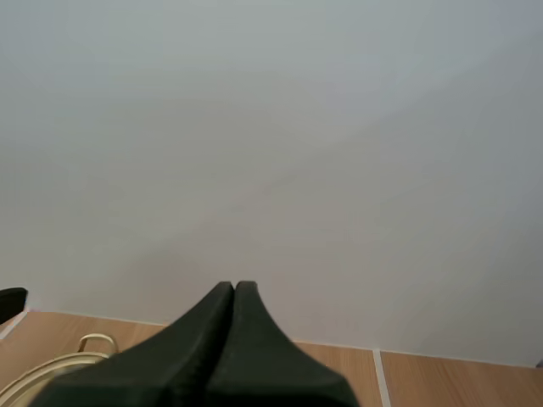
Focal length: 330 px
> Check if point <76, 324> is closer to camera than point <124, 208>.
No
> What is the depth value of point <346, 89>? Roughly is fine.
About 325 mm
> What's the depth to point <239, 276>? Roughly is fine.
About 482 mm
